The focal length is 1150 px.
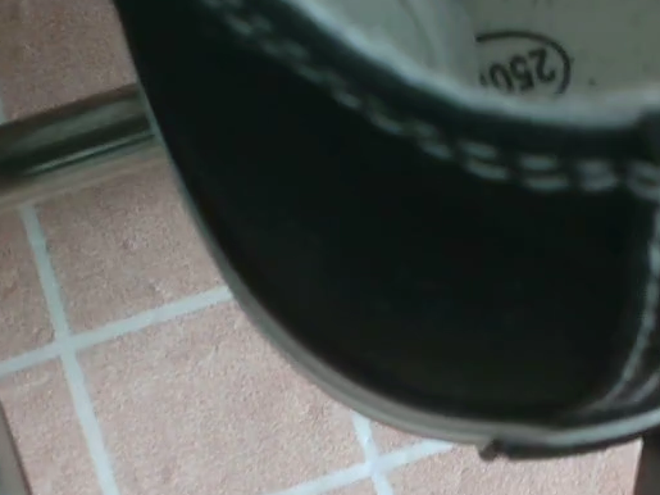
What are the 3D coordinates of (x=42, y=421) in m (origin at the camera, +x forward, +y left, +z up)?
(0.216, 0.054, -0.033)

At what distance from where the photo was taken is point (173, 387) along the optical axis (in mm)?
218

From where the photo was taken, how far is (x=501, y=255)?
8.2 cm

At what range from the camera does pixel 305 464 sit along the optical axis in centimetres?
21.5

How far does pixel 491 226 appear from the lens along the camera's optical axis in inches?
3.15

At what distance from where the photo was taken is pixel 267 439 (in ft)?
0.71

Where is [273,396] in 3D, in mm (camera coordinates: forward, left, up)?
(218, 11, -28)

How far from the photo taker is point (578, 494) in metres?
0.21

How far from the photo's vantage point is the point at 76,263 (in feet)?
0.73

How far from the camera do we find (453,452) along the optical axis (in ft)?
0.71

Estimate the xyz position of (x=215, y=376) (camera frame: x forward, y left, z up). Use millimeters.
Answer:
(218, 22, -24)

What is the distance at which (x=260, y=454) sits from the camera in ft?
0.71
